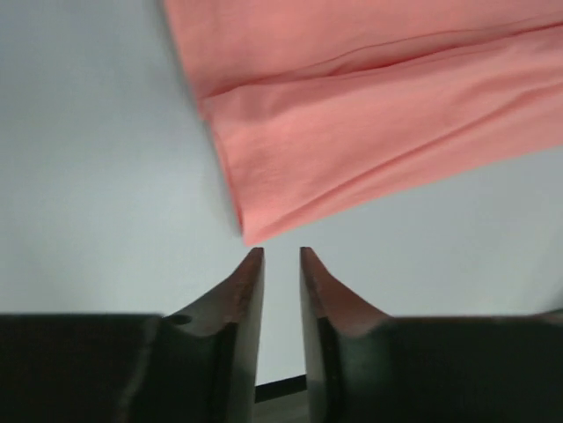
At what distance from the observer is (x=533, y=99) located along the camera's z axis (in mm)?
218

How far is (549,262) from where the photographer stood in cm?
38.2

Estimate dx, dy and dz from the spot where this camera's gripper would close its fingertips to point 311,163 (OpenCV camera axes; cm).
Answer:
(2.0, -4.5, 5.6)

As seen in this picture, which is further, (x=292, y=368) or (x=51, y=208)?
(x=292, y=368)

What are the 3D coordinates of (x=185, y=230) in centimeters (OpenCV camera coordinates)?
(-6.1, 1.3, 21.8)

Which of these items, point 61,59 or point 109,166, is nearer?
point 61,59

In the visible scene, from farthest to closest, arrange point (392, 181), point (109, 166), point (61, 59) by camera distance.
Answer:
1. point (392, 181)
2. point (109, 166)
3. point (61, 59)

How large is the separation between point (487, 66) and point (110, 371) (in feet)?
0.737

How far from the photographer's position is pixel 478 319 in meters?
0.035

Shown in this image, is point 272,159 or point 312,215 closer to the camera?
point 272,159

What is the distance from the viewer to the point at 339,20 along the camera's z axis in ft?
0.533

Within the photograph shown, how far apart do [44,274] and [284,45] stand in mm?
193

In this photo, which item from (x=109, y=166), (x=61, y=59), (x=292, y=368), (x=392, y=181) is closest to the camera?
(x=61, y=59)

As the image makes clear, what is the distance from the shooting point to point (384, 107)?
0.629 ft

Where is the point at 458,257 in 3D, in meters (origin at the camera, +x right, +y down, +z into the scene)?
(0.167, 0.046, 0.322)

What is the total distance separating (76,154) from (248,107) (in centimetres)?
8.9

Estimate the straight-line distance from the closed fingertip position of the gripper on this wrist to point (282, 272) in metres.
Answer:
0.121

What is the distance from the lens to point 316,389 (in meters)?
0.072

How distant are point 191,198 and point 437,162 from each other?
16.2 cm

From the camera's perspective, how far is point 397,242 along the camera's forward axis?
0.282 metres

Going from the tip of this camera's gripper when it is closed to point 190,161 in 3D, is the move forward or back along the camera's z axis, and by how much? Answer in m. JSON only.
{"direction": "forward", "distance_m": 0.042}

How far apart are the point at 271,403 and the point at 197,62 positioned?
0.375 m

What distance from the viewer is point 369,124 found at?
19.7cm

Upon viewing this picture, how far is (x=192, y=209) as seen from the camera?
210 millimetres

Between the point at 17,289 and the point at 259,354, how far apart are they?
204 millimetres

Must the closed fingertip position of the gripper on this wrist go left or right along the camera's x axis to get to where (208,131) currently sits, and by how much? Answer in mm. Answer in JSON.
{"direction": "left", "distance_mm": 36}

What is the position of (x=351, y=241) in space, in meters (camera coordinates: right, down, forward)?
(0.054, 0.024, 0.266)
